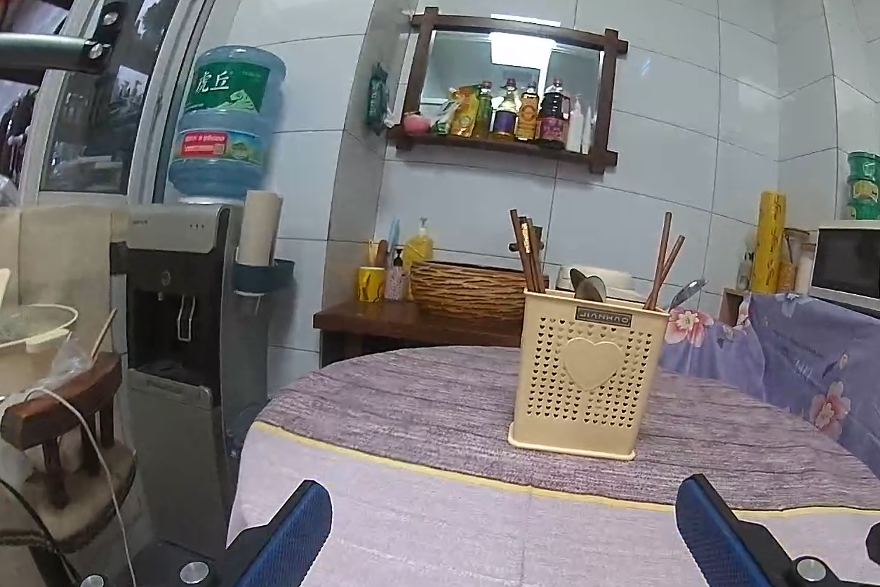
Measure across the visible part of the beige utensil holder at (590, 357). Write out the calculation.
Real size ≈ 12.9 cm
Edge pixels: (520, 366), (650, 384)
Size in the image = √((650 − 520)² + (384 − 366)²) = 131 px
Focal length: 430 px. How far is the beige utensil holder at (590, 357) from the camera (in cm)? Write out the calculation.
Depth = focal length × real size / size in the image = 430 × 12.9 / 131 = 42.3 cm
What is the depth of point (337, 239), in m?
1.087
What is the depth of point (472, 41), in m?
1.247
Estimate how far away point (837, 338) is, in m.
0.828
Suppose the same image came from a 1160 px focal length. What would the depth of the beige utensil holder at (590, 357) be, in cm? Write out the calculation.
Depth = focal length × real size / size in the image = 1160 × 12.9 / 131 = 114.2 cm
